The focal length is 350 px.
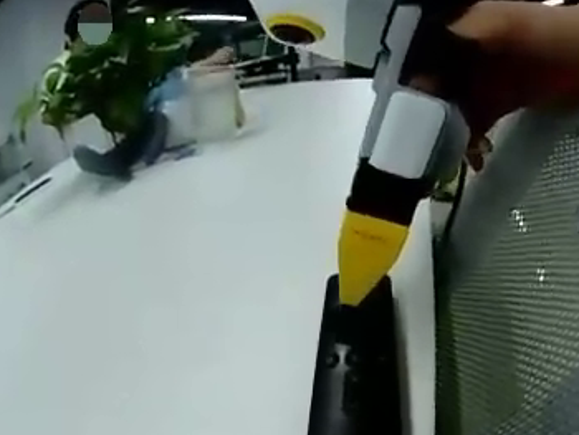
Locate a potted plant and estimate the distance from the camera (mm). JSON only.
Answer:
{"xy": [108, 78], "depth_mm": 537}

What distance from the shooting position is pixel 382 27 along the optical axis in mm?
123

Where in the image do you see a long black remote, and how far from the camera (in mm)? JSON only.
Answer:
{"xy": [351, 417], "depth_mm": 111}

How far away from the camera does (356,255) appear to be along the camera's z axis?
13.5cm

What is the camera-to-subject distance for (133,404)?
0.522 feet

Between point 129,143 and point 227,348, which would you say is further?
point 129,143

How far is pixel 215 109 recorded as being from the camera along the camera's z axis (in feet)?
1.946

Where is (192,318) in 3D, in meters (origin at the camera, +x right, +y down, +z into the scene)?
(-0.064, 0.061, 0.213)

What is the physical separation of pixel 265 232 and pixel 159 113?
0.428 metres

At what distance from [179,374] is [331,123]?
524 mm

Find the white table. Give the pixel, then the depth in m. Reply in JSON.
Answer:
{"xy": [108, 349], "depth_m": 0.200}

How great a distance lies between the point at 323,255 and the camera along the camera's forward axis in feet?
0.817

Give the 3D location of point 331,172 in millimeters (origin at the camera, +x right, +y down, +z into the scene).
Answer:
(45, -50, 389)

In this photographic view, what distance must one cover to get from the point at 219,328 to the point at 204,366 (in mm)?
29

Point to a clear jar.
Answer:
(210, 100)

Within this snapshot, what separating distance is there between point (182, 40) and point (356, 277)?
635 millimetres

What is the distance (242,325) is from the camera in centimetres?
19.9

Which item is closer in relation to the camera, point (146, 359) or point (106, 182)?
point (146, 359)

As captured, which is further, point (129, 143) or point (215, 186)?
point (129, 143)

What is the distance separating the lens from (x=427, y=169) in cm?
11.0

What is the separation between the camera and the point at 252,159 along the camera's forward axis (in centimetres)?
47.7
